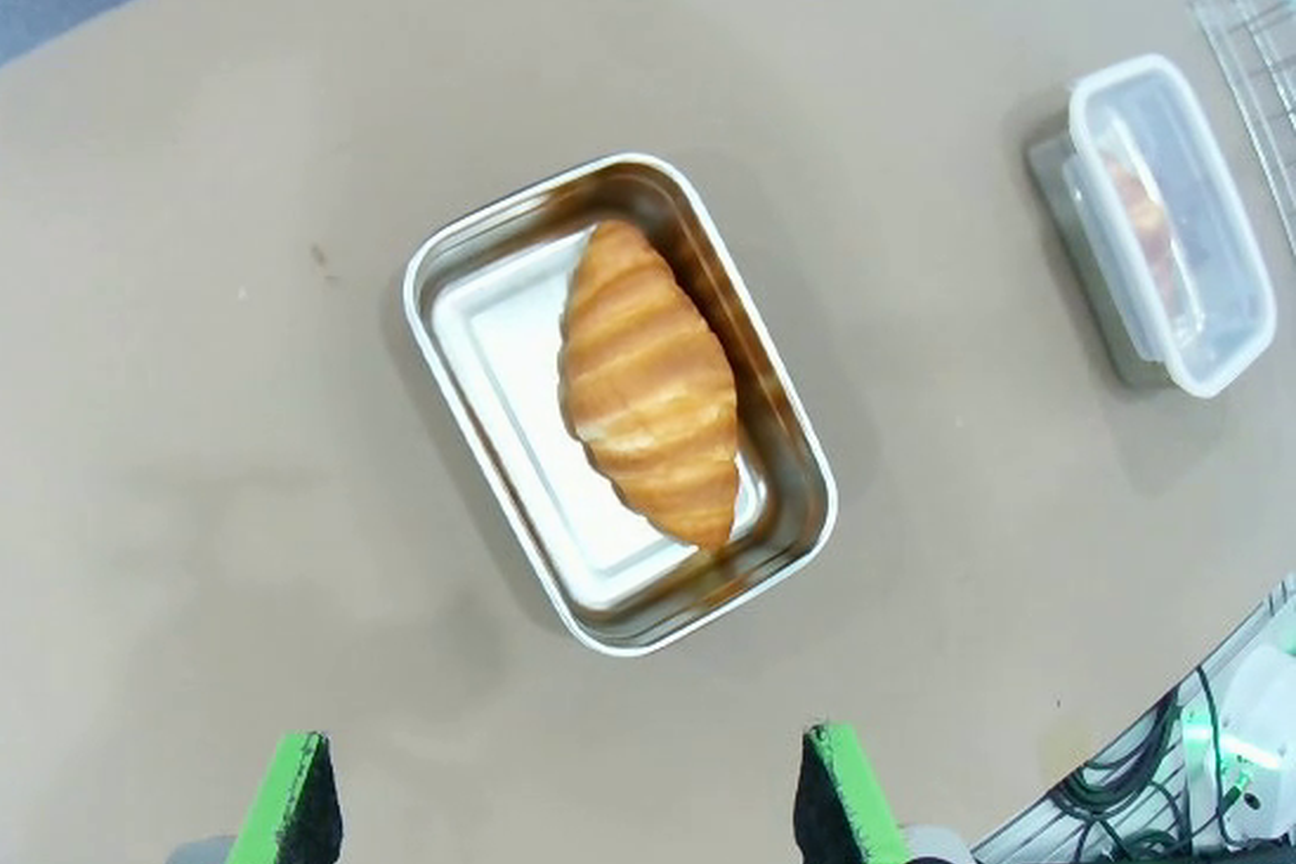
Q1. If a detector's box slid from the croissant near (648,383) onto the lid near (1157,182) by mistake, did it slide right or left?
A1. Right.

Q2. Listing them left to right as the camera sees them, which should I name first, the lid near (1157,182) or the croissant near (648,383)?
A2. The croissant.

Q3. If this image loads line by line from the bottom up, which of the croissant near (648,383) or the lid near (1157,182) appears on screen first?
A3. The croissant.

